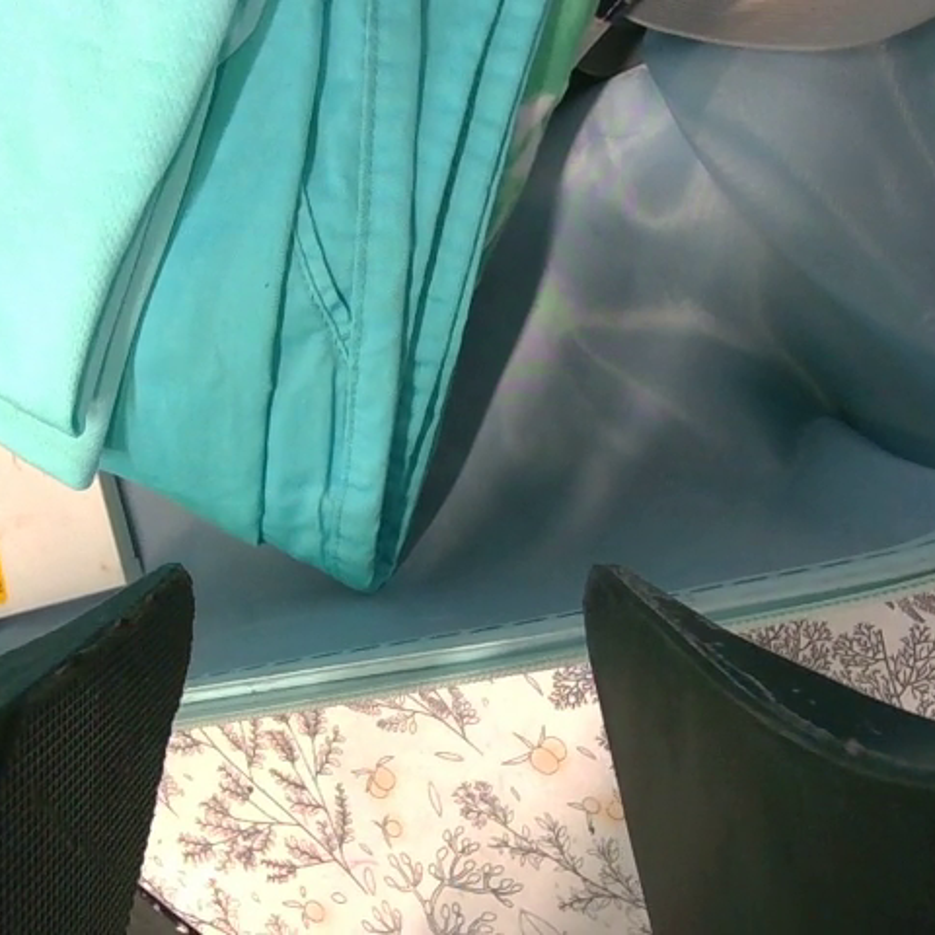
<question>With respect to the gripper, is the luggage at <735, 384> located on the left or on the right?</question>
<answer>right</answer>
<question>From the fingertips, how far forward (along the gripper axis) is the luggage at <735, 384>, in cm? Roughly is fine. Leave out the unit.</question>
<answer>11</answer>
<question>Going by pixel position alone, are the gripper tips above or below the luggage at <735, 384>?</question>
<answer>below</answer>
